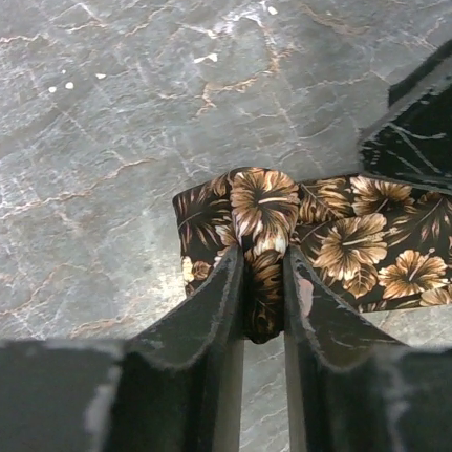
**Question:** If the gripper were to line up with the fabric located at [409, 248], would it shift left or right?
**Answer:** Should be right.

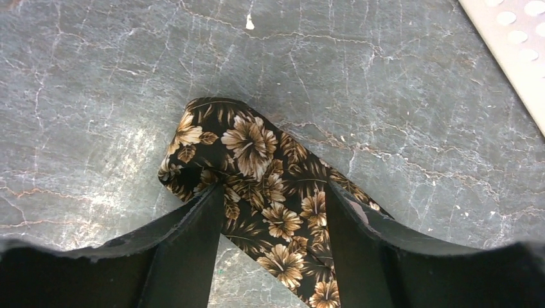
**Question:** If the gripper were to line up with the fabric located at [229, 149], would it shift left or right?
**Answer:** Should be left.

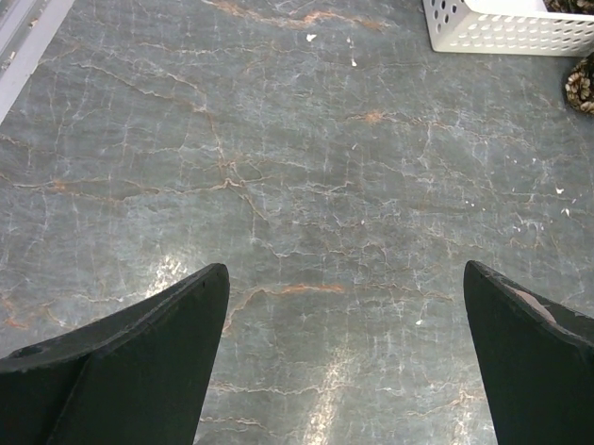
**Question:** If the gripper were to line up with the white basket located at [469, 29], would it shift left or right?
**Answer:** Should be right.

